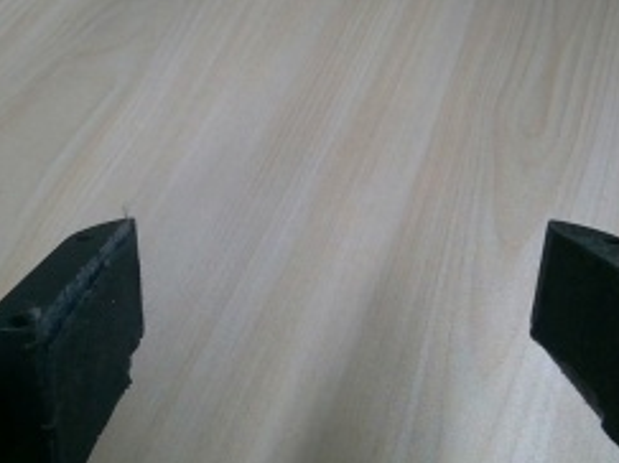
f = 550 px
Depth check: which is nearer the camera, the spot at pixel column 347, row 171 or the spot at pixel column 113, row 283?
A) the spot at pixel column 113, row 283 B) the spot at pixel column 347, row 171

A

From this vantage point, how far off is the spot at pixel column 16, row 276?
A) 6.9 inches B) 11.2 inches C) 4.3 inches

A

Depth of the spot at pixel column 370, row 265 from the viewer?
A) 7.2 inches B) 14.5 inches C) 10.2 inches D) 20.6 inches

A

